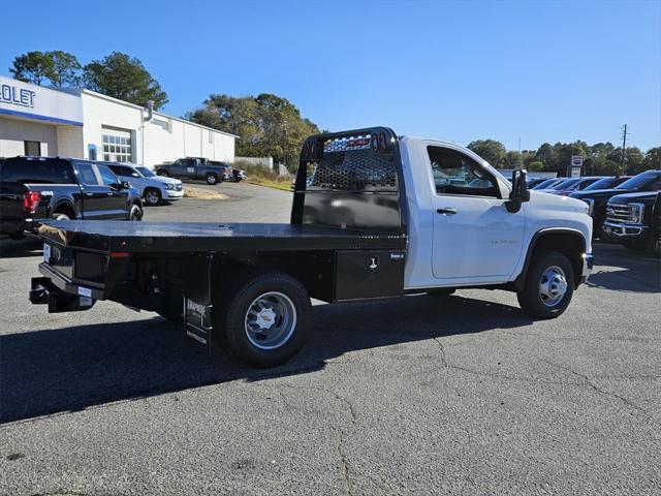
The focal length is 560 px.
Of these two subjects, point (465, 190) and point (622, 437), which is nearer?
point (622, 437)

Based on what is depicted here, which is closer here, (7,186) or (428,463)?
(428,463)

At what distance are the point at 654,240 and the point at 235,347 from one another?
10.9 metres

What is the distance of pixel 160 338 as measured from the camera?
584 cm

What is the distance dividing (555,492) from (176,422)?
8.01 ft

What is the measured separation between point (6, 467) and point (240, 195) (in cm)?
3123

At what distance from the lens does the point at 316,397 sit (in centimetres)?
442

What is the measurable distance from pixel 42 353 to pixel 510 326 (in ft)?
16.9

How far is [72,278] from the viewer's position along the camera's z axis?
4410 mm

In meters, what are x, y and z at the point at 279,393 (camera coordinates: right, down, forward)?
(-0.41, 1.15, 4.47)

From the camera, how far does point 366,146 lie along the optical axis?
6199 mm

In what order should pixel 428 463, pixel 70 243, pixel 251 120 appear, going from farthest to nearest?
pixel 251 120, pixel 70 243, pixel 428 463

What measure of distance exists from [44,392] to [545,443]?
3.66m

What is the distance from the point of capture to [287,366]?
5.10 metres

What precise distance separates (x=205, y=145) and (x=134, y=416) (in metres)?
51.1

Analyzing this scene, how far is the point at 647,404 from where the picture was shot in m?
4.48

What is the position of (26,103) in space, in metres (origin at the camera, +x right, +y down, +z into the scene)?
(-13.07, -6.19, 24.22)

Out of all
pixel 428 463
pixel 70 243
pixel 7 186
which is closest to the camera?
pixel 428 463

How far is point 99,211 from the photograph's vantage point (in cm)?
1218

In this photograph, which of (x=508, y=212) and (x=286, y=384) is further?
(x=508, y=212)

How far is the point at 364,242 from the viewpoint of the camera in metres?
5.27

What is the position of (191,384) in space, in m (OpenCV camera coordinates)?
(-1.13, 1.12, 4.60)

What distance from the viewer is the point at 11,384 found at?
4.43 meters
